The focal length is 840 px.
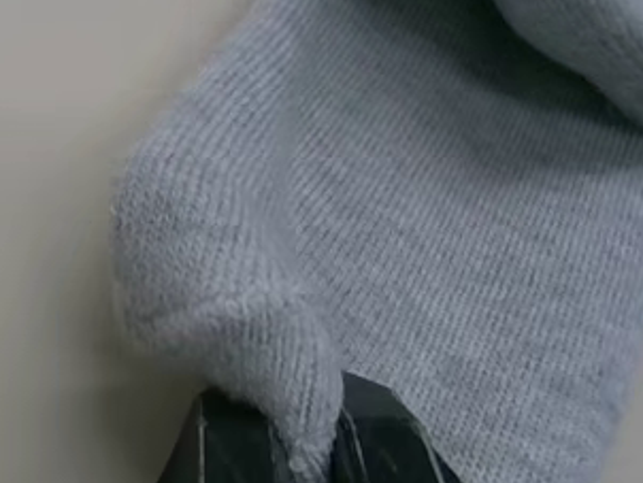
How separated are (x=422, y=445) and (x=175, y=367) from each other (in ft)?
0.079

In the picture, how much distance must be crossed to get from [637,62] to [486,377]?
0.052 metres

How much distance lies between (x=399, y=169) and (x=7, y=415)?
0.205 feet

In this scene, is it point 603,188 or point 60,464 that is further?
point 603,188

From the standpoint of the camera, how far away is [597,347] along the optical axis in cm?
11.1

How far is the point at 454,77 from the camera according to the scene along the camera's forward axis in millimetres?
131

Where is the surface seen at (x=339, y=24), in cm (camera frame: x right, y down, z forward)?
(0.2, -3.0, 12.4)

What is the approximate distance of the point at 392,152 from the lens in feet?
0.398

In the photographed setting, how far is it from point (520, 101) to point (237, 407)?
78mm

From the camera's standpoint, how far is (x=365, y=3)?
0.420 ft

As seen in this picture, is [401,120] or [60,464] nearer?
[60,464]

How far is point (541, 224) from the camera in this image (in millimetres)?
122

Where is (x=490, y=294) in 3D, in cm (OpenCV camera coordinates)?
(2.1, 0.7, 11.2)

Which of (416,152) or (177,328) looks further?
(416,152)

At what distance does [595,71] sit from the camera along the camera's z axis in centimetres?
12.9

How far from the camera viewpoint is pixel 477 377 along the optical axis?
103 millimetres

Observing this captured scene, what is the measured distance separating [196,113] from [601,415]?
2.37 inches

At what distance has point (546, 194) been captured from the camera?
0.411ft

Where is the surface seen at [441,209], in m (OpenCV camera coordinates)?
(0.016, -0.004, 0.119)

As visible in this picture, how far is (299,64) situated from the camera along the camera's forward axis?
0.114 meters

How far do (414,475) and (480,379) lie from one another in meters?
0.035
